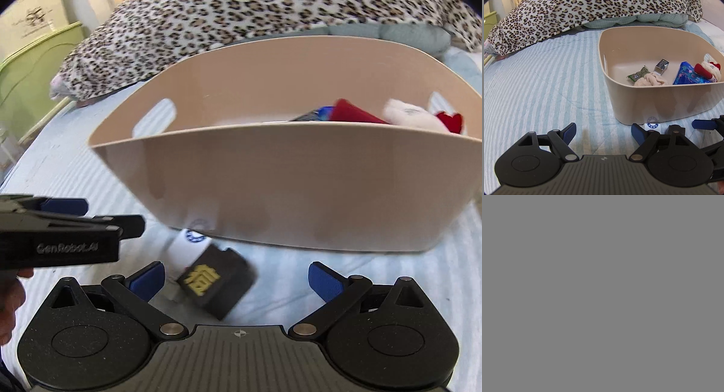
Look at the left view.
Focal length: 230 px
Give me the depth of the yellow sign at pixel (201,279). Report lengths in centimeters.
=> Approx. 14.2 cm
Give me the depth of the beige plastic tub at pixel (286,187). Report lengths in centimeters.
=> Approx. 10.6 cm
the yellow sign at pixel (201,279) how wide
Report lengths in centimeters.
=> Approx. 2.0 cm
